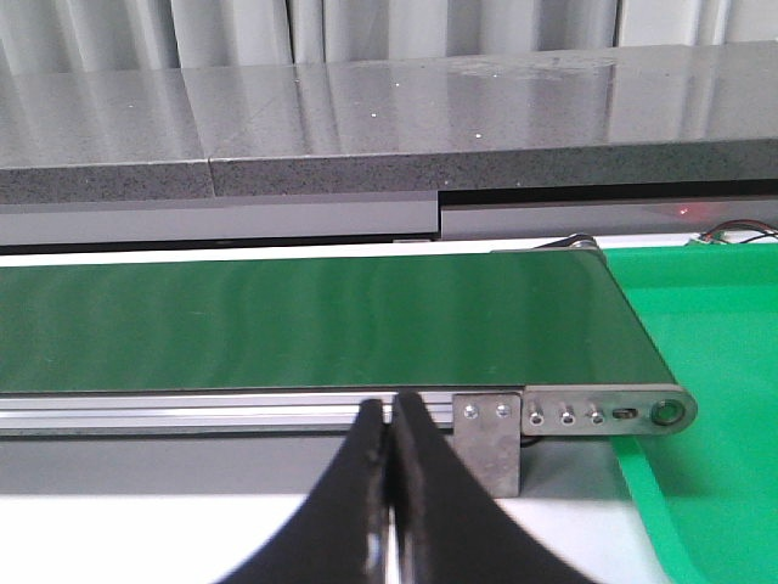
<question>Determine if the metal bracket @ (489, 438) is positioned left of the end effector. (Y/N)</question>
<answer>N.</answer>
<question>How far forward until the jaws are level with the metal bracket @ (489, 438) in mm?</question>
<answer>About 159 mm.</answer>
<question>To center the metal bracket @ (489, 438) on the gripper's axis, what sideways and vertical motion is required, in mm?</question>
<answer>Right by 49 mm; down by 112 mm.</answer>
